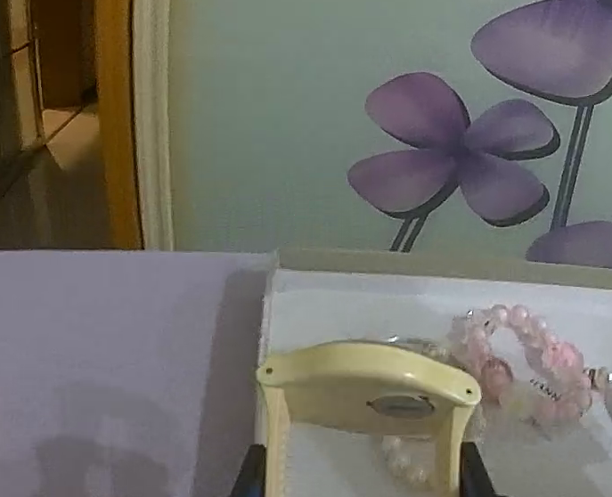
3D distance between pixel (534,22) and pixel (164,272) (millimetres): 530
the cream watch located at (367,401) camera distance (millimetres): 113
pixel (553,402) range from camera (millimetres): 256
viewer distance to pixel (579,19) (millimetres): 584
